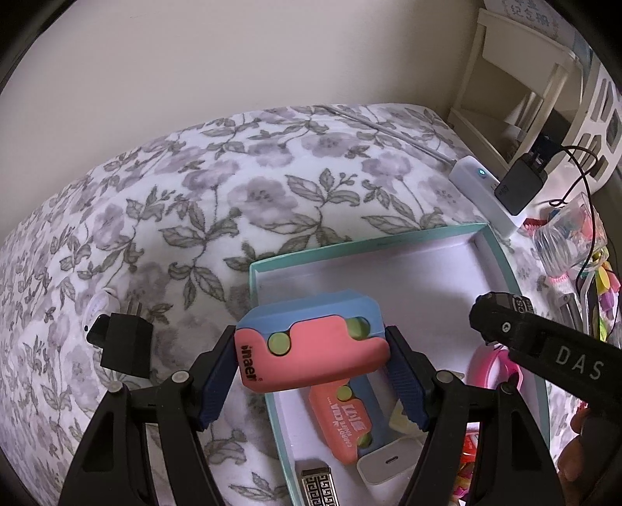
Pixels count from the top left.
- Do you see a floral blanket anywhere? (yes/no)
- Yes
- Which is nearer in depth, the spot at (266, 343) or the black plug adapter at (124, 346)? Not visible? Then just say skip.
- The spot at (266, 343)
- Which is farther from the spot the photo was taken from, the teal-rimmed box at (366, 245) or the spot at (268, 311)? Not visible? Then just say skip.
- The teal-rimmed box at (366, 245)
